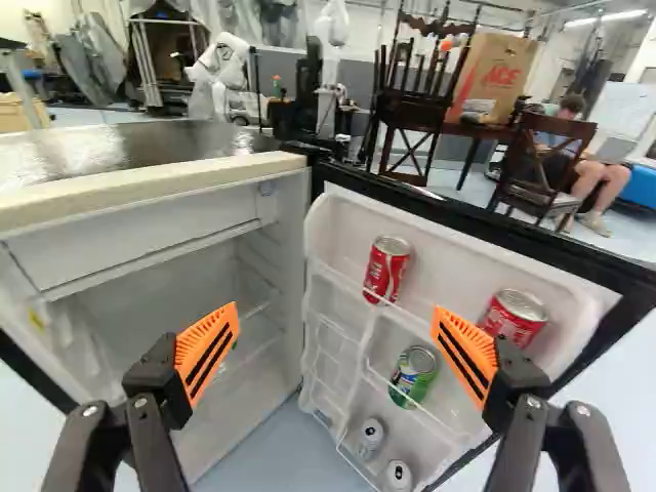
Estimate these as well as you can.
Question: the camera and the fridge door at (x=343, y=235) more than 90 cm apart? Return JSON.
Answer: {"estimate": false}

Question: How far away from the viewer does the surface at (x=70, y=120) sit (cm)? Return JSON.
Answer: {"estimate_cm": 416.0}

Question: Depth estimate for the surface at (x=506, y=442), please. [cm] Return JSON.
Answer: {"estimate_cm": 8.8}

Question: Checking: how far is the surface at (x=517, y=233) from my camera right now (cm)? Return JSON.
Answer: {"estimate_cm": 28.4}

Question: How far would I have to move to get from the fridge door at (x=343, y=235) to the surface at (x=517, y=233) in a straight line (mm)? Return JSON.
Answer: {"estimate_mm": 261}

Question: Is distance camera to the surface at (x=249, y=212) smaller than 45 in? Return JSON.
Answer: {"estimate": true}

